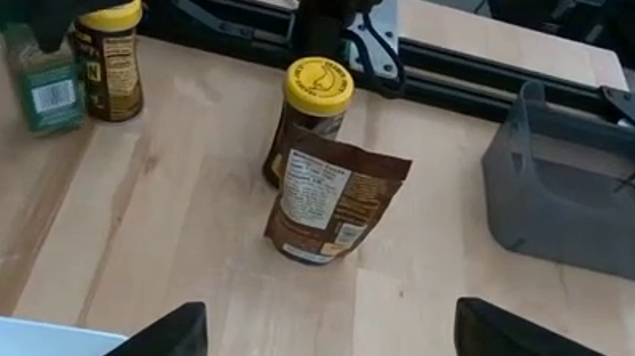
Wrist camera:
**When a scanner sweeps this picture from top to bottom, does it reach the brown packet @ (342,182) later than the yellow-lidded jar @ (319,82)?
[a] no [b] yes**
b

**Using the usual image convention with the origin at the top-left corner, which has a greater row index: the yellow-lidded jar or the brown packet @ (342,182)?
[a] the yellow-lidded jar [b] the brown packet**
b

